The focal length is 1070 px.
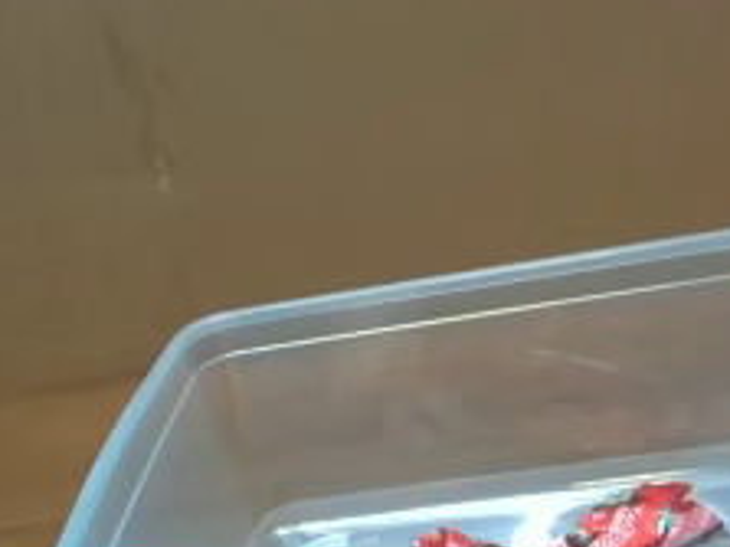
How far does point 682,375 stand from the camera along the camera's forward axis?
41.7 centimetres

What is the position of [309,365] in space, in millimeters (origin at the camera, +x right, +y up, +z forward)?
(-22, -36, 415)

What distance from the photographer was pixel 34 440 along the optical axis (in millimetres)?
597

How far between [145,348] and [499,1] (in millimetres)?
287

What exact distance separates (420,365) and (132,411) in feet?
0.387

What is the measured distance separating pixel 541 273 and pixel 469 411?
0.208 ft

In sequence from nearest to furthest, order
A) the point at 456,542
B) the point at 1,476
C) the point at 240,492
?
the point at 456,542
the point at 240,492
the point at 1,476

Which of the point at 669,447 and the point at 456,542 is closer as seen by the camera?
the point at 456,542

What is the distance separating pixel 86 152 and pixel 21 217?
59mm

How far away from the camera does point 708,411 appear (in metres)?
0.422

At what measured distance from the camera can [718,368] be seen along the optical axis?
16.31 inches

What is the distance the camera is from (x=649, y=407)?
0.423m

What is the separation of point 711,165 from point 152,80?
30.7 centimetres

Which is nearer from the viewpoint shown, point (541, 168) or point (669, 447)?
point (669, 447)

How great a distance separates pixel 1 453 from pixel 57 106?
199 millimetres

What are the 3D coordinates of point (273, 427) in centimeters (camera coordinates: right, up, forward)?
(-3.8, -6.3, 42.7)

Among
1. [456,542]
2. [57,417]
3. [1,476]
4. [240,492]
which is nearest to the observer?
[456,542]

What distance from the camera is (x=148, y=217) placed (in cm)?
61.8

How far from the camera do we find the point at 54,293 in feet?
2.094

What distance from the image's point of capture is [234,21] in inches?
22.67

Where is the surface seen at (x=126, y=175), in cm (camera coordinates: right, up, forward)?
(-13.7, 5.5, 60.9)

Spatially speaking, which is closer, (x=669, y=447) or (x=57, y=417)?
(x=669, y=447)

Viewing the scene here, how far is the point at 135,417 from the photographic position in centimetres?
35.0
